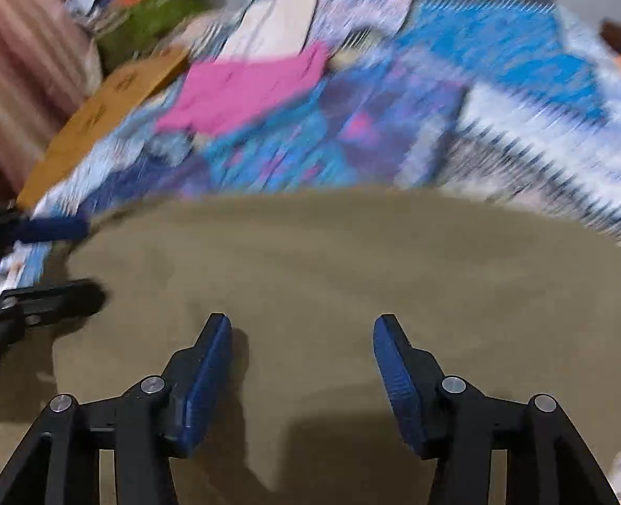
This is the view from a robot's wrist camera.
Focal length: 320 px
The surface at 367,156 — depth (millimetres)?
195 mm
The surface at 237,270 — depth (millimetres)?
148 mm
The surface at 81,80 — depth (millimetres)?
1159 mm
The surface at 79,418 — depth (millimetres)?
60 mm
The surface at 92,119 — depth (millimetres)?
603 mm
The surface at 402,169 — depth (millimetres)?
186 mm
